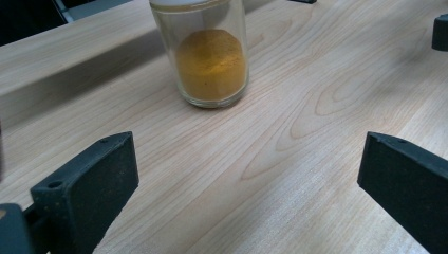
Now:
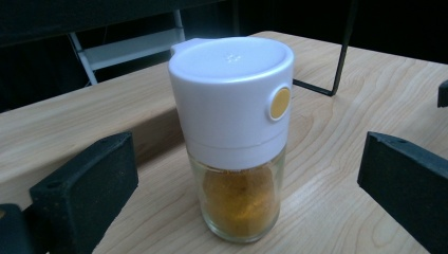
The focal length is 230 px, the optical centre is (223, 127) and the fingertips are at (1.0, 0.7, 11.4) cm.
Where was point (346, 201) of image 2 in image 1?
[313, 75]
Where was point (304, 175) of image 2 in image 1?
[277, 62]
